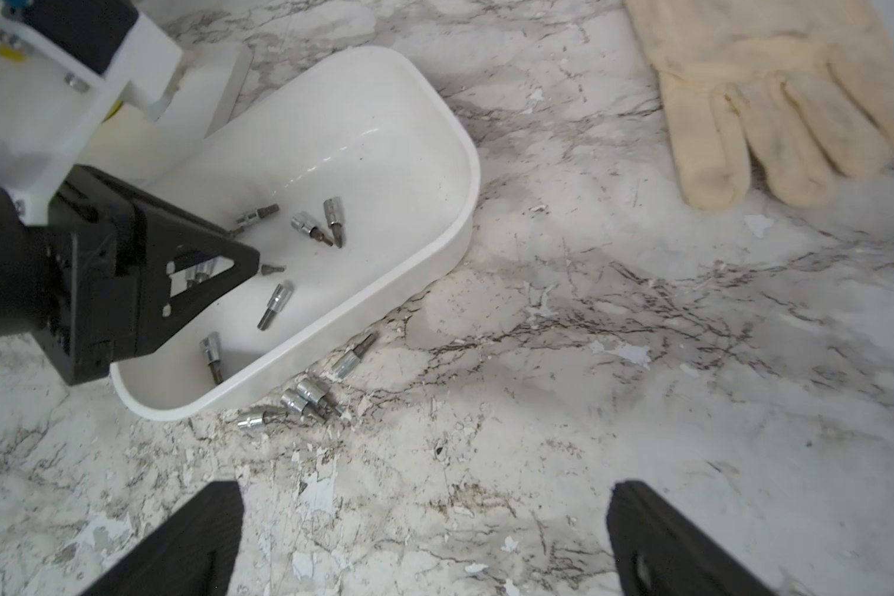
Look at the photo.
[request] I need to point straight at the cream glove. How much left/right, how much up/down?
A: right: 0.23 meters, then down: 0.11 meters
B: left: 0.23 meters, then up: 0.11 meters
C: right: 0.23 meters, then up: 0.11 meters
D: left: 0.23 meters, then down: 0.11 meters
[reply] C
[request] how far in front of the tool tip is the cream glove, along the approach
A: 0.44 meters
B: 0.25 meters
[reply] B
